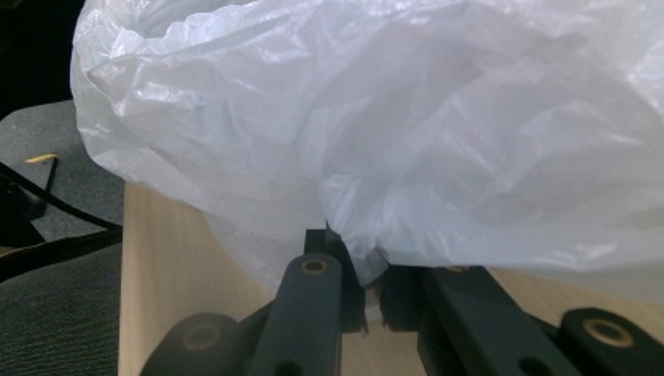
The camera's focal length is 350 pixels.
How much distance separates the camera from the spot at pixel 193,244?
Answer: 16.8 cm.
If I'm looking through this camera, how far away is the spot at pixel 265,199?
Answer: 12.1 cm.
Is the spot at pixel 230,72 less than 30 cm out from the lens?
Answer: Yes.
